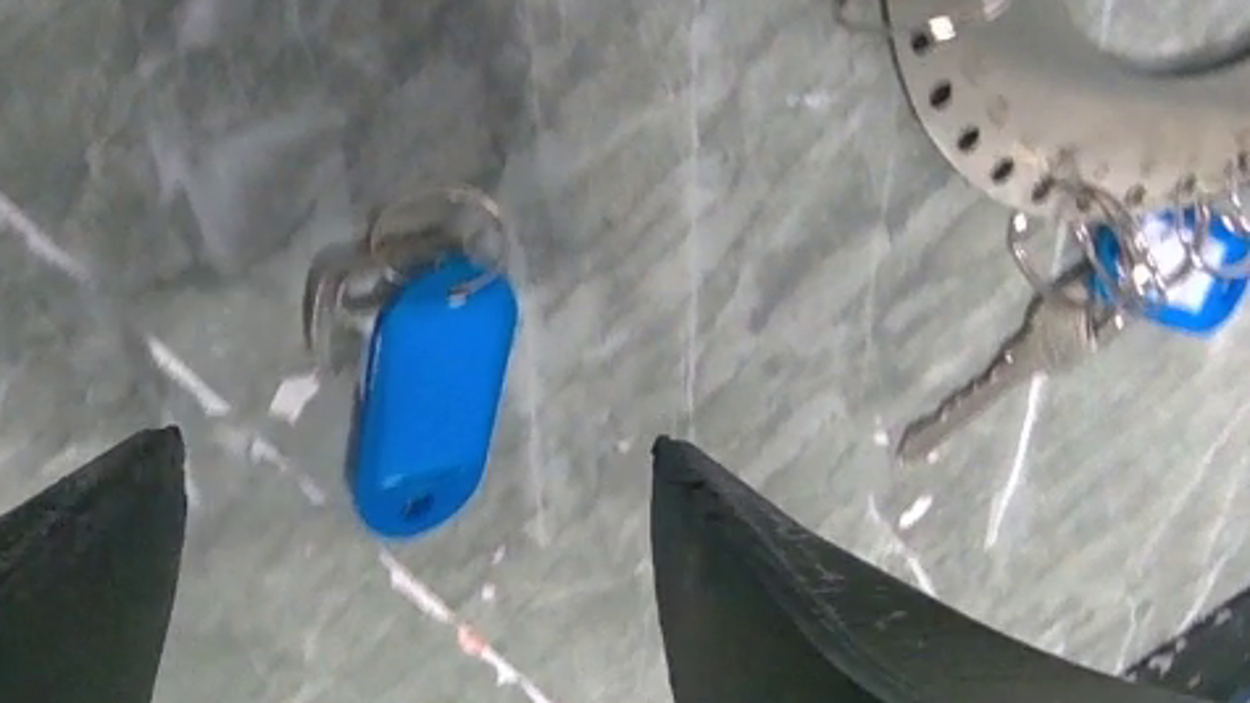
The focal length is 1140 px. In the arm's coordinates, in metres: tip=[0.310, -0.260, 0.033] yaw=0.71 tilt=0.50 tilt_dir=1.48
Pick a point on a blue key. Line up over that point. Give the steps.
Blue key: at (438, 348)
Spot straight below the gripper: (379, 391)
Error right in the picture ~ 0.008 m
Error up in the picture ~ 0.006 m
Picture right, in the arm's axes = (cos(yaw), sin(yaw)) = (cos(0.71), sin(0.71)) = (0.758, 0.652)
Picture up, in the arm's axes = (-sin(yaw), cos(yaw)) = (-0.652, 0.758)
Move = error right * picture right + error up * picture up = 0.008 * (0.758, 0.652) + 0.006 * (-0.652, 0.758) = (0.002, 0.010) m
Target = tip + move = (0.310, -0.260) + (0.002, 0.010) = (0.312, -0.250) m
Length of the move = sqrt(0.002**2 + 0.010**2) = 0.010 m
Lined up already (within 0.02 m)? 0.010 < 0.02, so yes
